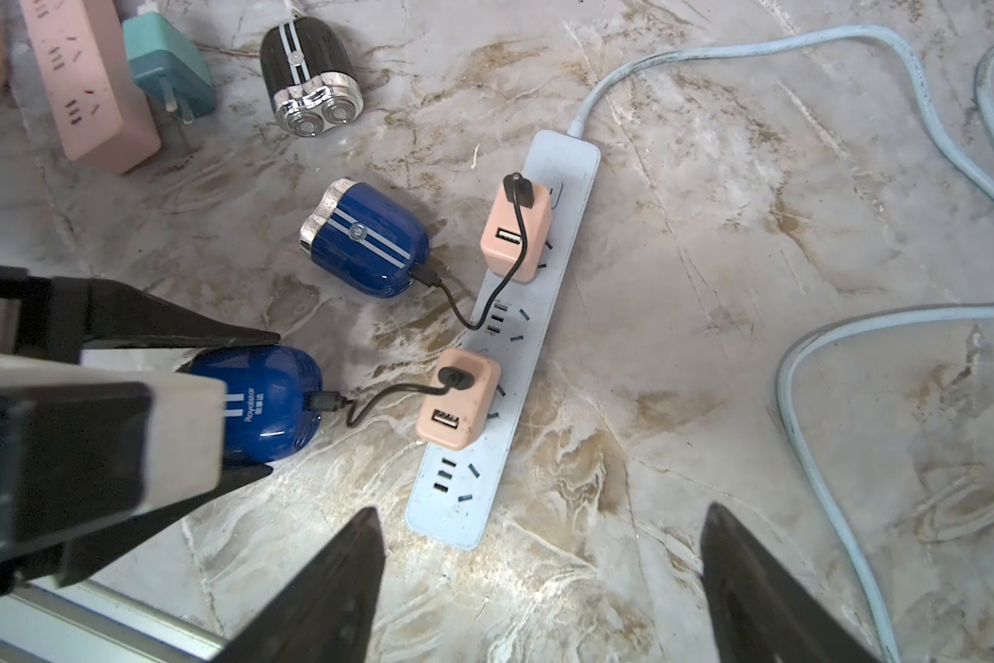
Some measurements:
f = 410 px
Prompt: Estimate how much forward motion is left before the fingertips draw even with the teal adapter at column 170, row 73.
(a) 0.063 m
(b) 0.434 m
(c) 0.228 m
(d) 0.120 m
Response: c

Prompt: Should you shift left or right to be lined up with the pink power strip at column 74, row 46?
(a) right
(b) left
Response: b

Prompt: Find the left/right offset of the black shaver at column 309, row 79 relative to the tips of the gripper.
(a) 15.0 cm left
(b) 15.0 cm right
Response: a

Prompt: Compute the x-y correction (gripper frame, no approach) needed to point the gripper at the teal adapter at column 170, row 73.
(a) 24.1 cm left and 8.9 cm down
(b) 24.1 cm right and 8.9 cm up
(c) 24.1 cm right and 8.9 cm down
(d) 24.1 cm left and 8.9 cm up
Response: d

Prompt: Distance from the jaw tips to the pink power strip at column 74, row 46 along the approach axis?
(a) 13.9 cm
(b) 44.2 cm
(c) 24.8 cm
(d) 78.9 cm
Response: c

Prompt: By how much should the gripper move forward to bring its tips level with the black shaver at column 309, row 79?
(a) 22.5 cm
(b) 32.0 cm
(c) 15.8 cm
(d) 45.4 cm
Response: a

